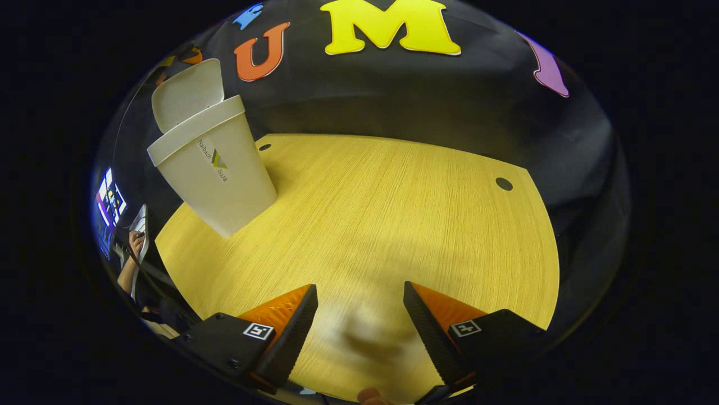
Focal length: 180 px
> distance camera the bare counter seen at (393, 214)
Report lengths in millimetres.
approx. 333 millimetres
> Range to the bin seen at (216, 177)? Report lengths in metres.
approx. 0.241 metres
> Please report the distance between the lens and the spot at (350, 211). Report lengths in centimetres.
approx. 34.7 centimetres
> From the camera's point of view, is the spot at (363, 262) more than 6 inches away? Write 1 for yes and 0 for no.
1
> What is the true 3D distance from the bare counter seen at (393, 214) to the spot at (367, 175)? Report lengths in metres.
approx. 0.137 metres
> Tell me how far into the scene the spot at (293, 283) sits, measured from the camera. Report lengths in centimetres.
approx. 25.7 centimetres
